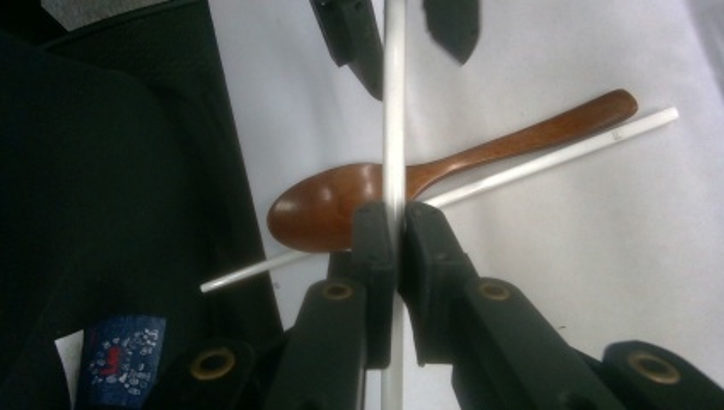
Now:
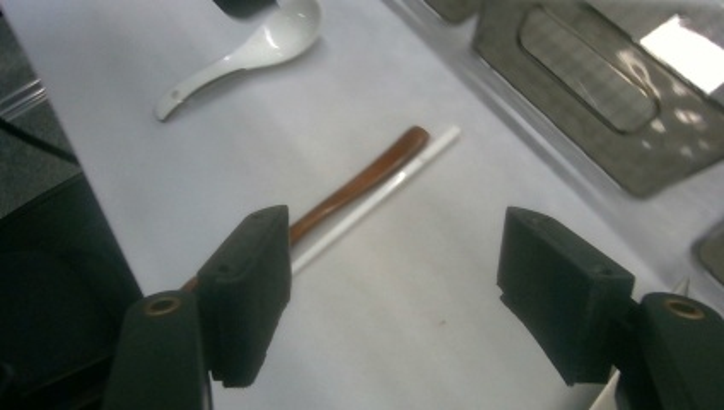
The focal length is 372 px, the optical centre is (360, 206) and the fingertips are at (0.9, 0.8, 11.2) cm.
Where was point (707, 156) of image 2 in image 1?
out of view
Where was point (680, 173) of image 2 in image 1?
out of view
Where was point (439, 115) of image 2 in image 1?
[656, 85]
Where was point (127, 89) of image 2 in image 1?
out of view
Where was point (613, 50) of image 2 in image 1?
out of view
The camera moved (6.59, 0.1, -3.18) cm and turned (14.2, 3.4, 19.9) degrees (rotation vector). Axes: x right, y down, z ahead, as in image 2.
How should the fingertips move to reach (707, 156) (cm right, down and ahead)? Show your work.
Same point in image 1: out of view, so can't triangulate
Depth ≈ 16.5 cm
Right of the camera ≈ 15.6 cm
Down from the camera ≈ -2.3 cm
From the fingertips = (right, down, depth) − fingertips = (15.6, -2.3, 16.5) − (0.9, 0.8, 11.2) = (14.7, -3.1, 5.3) cm
Between the fingers? no
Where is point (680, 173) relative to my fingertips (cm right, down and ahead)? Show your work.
Same point in image 1: out of view, so can't triangulate
Depth ≈ 18.2 cm
Right of the camera = (x − centre x) × depth / focal length = (680 − 360) × 18.2 / 372 = 15.7 cm
Down from the camera = (y − centre y) × depth / focal length = (173 − 206) × 18.2 / 372 = -1.6 cm
From the fingertips = (right, down, depth) − fingertips = (15.7, -1.6, 18.2) − (0.9, 0.8, 11.2) = (14.8, -2.4, 7.0) cm
Between the fingers? no
